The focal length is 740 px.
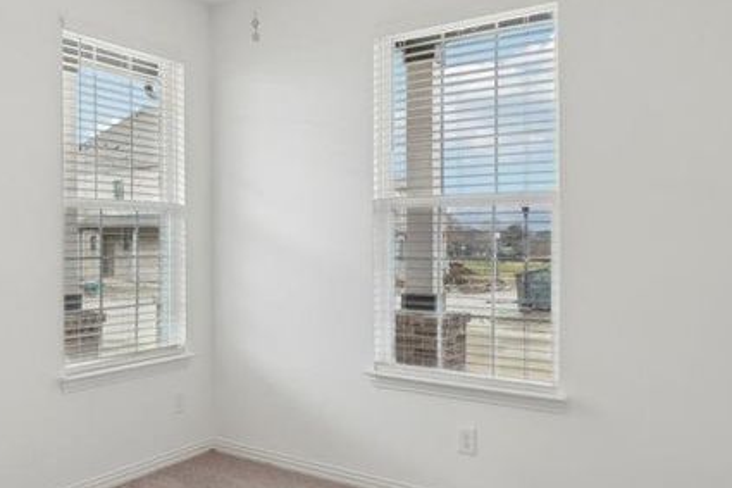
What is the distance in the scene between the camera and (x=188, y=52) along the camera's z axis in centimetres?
393

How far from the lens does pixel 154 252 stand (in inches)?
147

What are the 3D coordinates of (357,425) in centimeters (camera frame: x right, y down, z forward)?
(-6, 88, 367)

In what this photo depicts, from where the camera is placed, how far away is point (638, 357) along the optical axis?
3052 millimetres

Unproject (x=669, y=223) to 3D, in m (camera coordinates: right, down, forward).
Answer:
(1.08, -0.08, 2.98)

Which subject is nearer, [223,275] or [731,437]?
[731,437]

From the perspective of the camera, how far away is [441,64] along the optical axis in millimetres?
3462

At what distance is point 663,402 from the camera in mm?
3008

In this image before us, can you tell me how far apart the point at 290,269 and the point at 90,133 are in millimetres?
1233

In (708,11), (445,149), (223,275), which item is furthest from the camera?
(223,275)

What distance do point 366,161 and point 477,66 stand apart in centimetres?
66

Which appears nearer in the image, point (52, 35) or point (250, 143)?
point (52, 35)

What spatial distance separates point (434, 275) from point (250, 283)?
1048mm

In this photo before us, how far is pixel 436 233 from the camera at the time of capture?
11.5ft

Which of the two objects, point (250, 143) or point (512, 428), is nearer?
point (512, 428)

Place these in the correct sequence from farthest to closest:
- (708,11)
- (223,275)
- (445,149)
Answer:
(223,275), (445,149), (708,11)

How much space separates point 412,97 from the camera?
354cm

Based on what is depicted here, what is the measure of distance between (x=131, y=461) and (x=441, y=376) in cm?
158

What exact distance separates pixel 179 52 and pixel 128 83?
16.2 inches

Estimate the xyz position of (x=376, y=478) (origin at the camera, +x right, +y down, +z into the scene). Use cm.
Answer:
(3, 112, 362)

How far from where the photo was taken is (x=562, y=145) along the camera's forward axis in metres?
3.17

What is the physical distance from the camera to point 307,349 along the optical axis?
381 centimetres

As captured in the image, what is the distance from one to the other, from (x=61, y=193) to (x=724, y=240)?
8.64 ft
